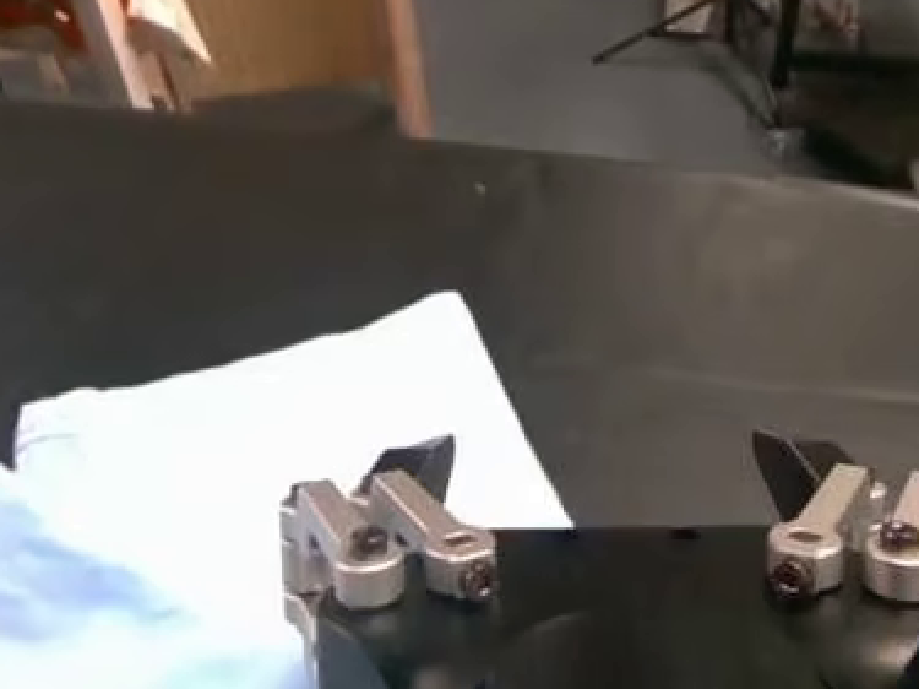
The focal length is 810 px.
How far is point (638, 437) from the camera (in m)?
0.29
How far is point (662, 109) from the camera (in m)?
2.14
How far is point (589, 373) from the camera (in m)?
0.31
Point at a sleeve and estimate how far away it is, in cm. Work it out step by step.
Location: (273, 440)
Edge pixels: (71, 529), (514, 412)
Size in the image = sqrt((514 - 71)**2 + (529 - 412)**2) = 458 px
True size ~ 14.9 cm
Depth = focal length * true size / size in the image = 810 * 14.9 / 458 = 26.4 cm
